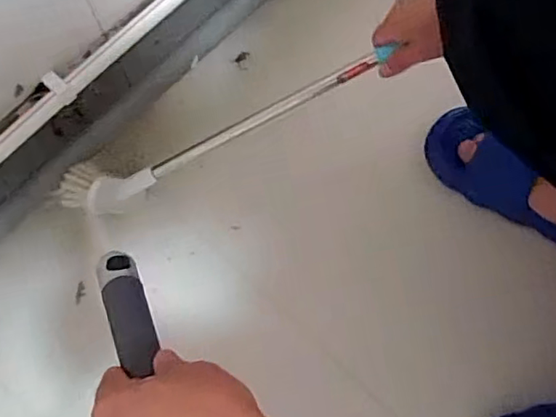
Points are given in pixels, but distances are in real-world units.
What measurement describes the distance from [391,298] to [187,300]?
27.4 cm

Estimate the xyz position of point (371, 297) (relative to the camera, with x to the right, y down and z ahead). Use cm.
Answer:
(12.7, 12.2, 75.6)

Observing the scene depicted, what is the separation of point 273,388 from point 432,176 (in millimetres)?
360

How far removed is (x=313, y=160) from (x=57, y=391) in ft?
1.482

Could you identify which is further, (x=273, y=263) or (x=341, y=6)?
(x=341, y=6)

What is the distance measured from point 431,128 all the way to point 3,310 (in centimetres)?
62.0

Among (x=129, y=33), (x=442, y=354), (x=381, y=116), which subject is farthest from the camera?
(x=381, y=116)

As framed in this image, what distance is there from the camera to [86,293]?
2.432 ft

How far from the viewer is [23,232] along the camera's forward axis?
731 millimetres

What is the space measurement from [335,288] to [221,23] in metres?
0.385

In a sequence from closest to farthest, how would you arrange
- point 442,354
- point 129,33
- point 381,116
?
point 129,33 → point 442,354 → point 381,116

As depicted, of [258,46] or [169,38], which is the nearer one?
[169,38]

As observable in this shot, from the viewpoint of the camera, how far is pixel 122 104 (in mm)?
689

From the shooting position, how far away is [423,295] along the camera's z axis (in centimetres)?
74.8

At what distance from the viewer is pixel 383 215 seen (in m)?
0.780

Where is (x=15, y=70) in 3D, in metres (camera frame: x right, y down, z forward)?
(-0.275, -0.145, 0.587)

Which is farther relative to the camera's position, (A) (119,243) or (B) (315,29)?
(B) (315,29)

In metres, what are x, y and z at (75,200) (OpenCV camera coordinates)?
(-0.237, -0.010, 0.658)

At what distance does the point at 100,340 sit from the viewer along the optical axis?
0.727m

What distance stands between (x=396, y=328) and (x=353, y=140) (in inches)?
10.49

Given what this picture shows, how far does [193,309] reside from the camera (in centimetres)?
74.4

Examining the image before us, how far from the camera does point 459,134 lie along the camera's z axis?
2.438ft

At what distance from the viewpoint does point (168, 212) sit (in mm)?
756
